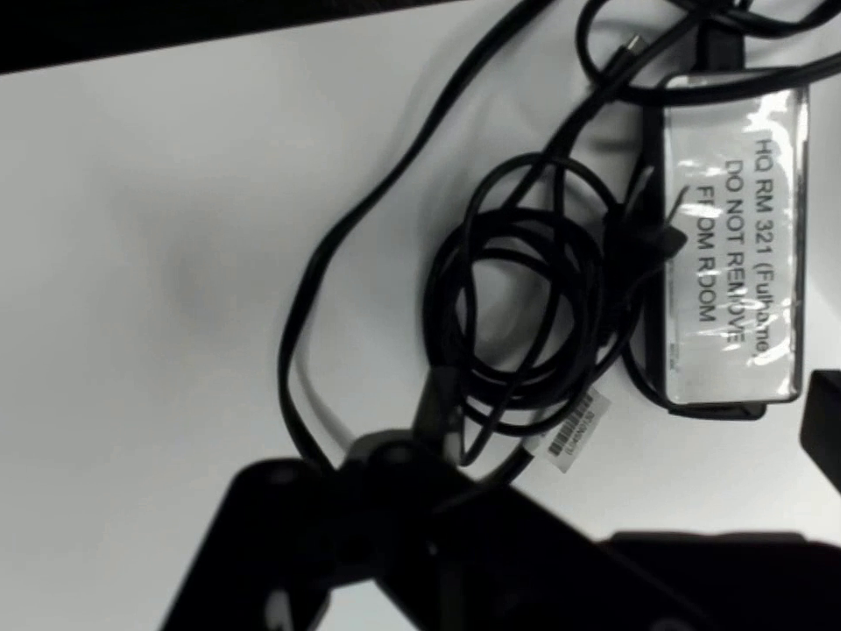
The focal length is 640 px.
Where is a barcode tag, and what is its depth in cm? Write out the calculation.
Location: (559, 443)
Edges: (544, 458), (594, 389)
Apparent size = √((594 − 544)² + (458 − 389)²) = 85 px
Physical size ≈ 3.3 cm
Depth = focal length × physical size ÷ apparent size = 640 × 3.3 ÷ 85 = 24.8 cm
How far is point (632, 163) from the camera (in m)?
0.230
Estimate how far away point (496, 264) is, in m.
0.236
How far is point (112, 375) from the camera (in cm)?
25.1
